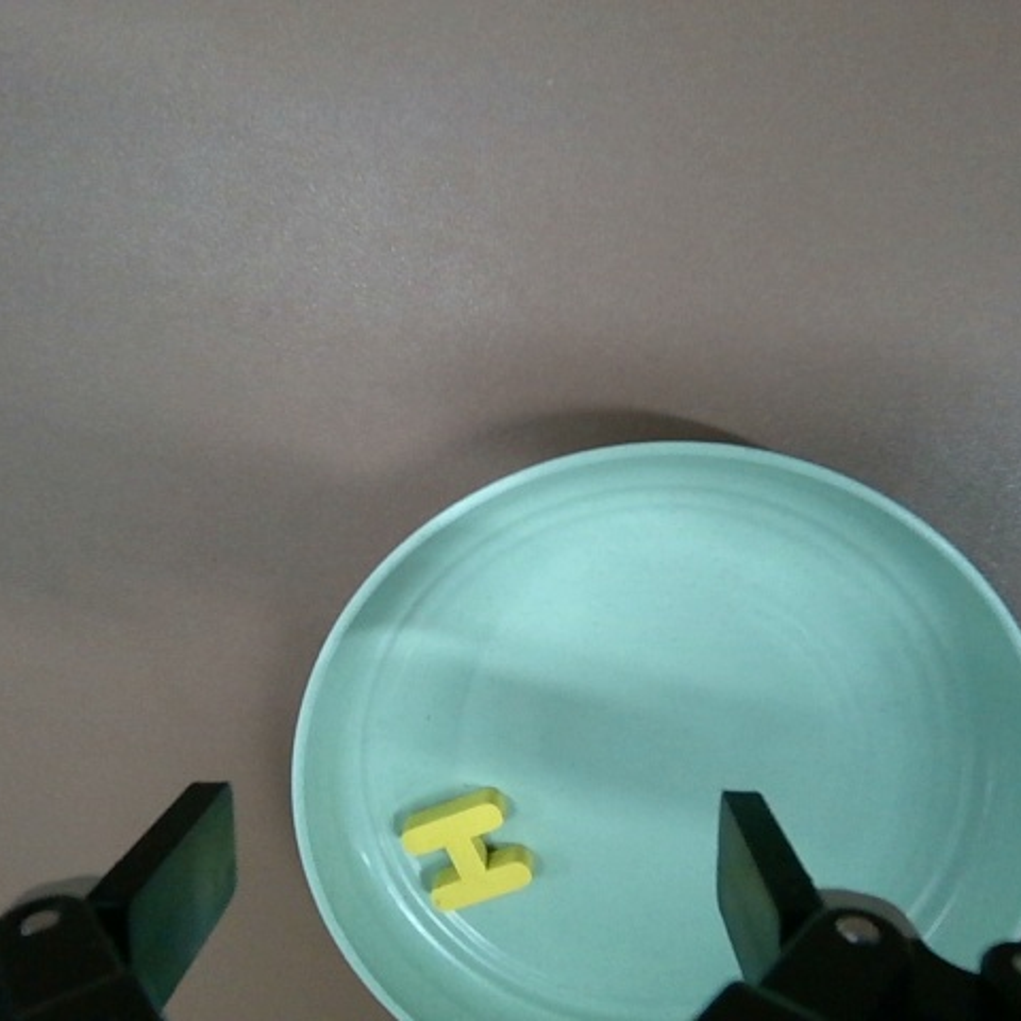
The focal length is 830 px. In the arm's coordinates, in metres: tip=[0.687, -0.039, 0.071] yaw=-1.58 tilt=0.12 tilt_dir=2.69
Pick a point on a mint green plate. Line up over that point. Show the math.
Mint green plate: at (639, 628)
Where the gripper would land: (506, 690)
Offset right in the image ≈ 0.037 m
Offset up in the image ≈ 0.019 m
Image right, in the arm's axes = (cos(yaw), sin(yaw)) = (cos(-1.58), sin(-1.58)) = (-0.009, -1.000)
Image up, in the arm's axes = (-sin(yaw), cos(yaw)) = (1.000, -0.009)
Move = offset right × image right + offset up × image up = 0.037 × (-0.009, -1.000) + 0.019 × (1.000, -0.009) = (0.019, -0.037) m
Target = tip + move = (0.687, -0.039) + (0.019, -0.037) = (0.706, -0.076) m
Distance to move = √(0.019² + (-0.037)²) = 0.042 m
Already lined up (within 0.02 m)? 0.042 ≥ 0.02, so no
